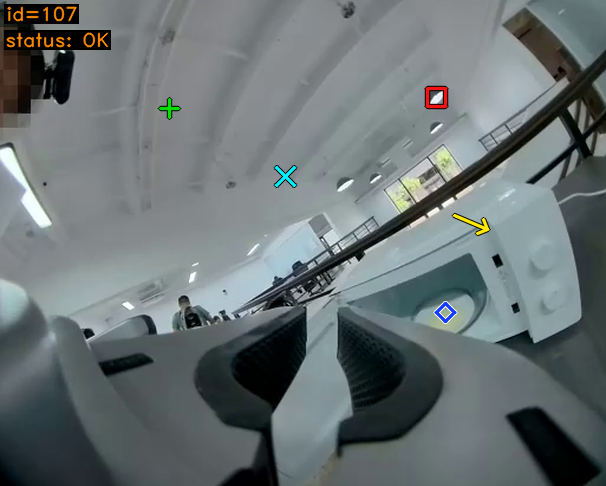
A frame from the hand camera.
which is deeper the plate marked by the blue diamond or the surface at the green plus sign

surface at the green plus sign

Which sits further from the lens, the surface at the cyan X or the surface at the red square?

surface at the cyan X

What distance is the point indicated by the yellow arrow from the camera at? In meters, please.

0.18

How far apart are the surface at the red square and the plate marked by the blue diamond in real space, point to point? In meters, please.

4.65

